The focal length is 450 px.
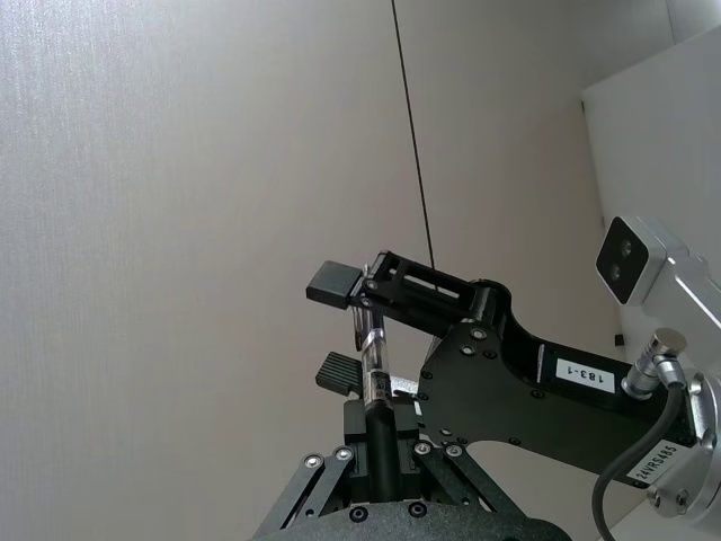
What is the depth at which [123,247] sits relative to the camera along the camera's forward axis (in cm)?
33.2

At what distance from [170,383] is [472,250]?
1.257ft

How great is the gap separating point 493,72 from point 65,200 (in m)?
0.585

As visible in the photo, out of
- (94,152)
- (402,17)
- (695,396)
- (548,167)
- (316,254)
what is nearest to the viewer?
(695,396)

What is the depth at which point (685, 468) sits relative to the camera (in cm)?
16.1

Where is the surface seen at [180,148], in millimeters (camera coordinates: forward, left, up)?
(370, 152, 96)

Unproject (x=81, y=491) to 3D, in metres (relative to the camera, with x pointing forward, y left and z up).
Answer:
(0.292, 0.186, -0.152)

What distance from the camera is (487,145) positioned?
61.9 cm

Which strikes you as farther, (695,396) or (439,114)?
(439,114)

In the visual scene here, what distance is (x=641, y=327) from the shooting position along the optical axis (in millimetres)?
758

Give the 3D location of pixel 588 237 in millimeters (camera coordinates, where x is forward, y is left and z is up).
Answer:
(752, -386, 45)

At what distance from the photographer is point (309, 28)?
18.51 inches

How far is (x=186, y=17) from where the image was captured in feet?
1.283

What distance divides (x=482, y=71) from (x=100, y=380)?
60.7 centimetres

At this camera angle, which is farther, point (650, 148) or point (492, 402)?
point (650, 148)

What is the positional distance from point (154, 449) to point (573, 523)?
581 millimetres

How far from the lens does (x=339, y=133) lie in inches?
18.55

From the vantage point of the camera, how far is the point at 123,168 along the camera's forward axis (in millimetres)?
340

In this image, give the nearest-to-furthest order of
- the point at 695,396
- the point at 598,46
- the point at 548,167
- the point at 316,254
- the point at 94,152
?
the point at 695,396
the point at 94,152
the point at 316,254
the point at 548,167
the point at 598,46

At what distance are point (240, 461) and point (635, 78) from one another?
833 mm

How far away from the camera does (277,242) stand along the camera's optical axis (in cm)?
40.9

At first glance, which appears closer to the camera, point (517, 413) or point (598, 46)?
point (517, 413)

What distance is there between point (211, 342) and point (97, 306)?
0.087 m
